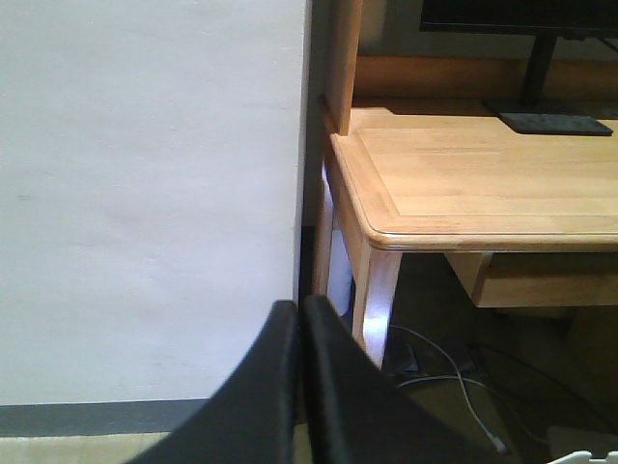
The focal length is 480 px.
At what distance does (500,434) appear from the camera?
1.174 metres

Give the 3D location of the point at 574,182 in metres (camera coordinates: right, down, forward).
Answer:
(0.375, -0.041, 0.659)

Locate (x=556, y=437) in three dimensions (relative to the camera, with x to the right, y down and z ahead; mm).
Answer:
(620, 543, 1162)

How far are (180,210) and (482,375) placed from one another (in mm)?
979

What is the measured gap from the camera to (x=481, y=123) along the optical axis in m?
0.855

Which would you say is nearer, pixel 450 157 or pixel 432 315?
pixel 450 157

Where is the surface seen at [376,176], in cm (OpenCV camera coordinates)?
(10.5, -4.8, 65.3)

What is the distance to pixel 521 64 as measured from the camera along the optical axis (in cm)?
96.6

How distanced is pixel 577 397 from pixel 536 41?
94.5 cm

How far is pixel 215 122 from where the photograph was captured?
2.446ft

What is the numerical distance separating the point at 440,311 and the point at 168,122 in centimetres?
112.8

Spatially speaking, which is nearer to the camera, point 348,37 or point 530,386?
point 348,37

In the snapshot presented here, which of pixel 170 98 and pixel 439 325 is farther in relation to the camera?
pixel 439 325

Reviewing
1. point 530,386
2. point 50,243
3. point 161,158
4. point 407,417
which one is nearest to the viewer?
point 407,417

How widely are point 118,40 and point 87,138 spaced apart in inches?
6.42

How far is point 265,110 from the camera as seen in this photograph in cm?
74.1

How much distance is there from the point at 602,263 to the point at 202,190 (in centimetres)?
58.2

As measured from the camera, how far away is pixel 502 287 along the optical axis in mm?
583

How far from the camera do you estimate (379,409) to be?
0.226ft

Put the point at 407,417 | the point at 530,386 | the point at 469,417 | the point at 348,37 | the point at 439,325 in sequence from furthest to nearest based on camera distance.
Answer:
1. the point at 439,325
2. the point at 530,386
3. the point at 469,417
4. the point at 348,37
5. the point at 407,417

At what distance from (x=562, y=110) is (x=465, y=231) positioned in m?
0.529

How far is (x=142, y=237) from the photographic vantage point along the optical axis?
33.20 inches

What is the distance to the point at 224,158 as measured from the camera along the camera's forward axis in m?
0.777
